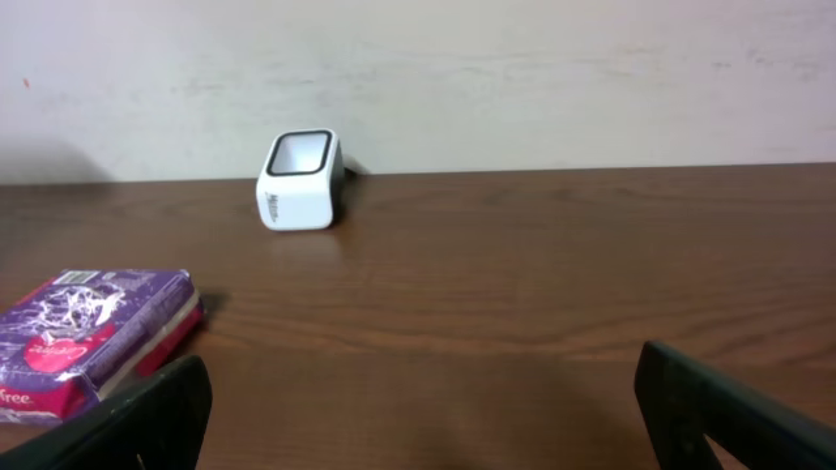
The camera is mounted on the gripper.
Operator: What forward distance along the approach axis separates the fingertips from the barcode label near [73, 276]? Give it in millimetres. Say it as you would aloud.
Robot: Two hundred thirty-one millimetres
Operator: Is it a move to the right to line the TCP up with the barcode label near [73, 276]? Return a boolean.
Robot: False
